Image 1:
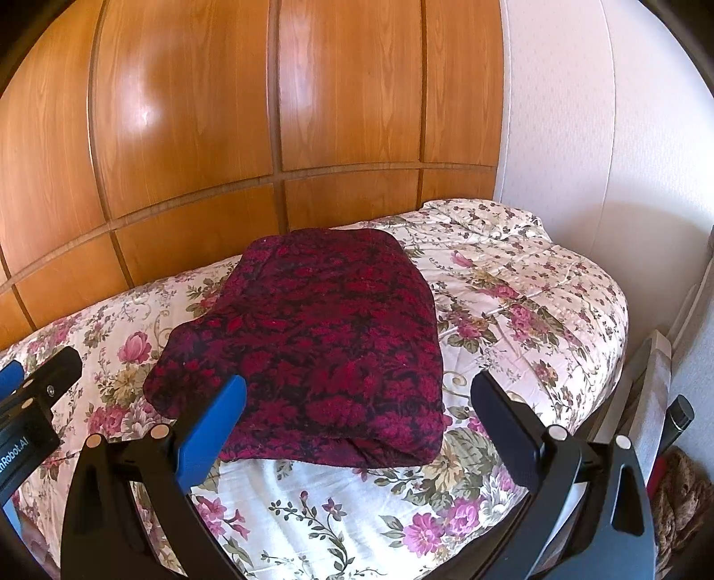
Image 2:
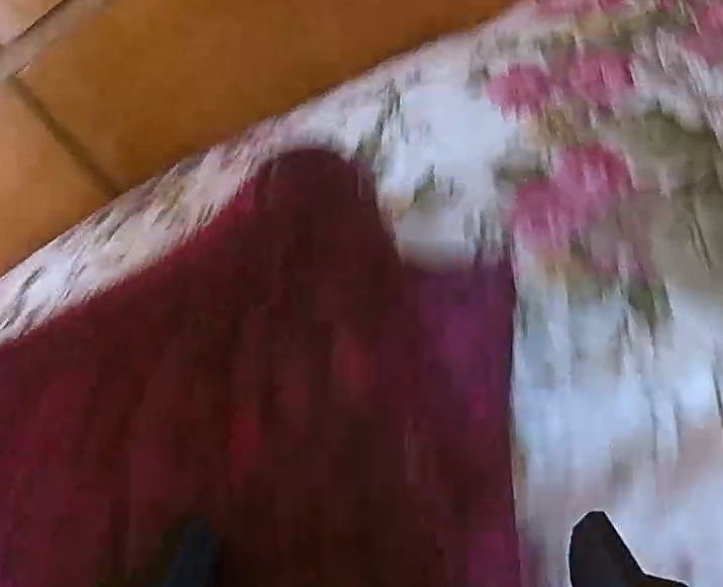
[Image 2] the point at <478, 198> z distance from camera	9.7 inches
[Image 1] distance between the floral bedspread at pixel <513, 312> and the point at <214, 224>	22.5 inches
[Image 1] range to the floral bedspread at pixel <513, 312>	14.0 inches
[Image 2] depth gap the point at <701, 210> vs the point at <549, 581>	2.3 inches
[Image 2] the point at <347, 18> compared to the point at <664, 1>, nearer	The point at <664, 1>
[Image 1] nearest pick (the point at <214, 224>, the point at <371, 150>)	The point at <214, 224>
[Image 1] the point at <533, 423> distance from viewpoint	2.7 inches
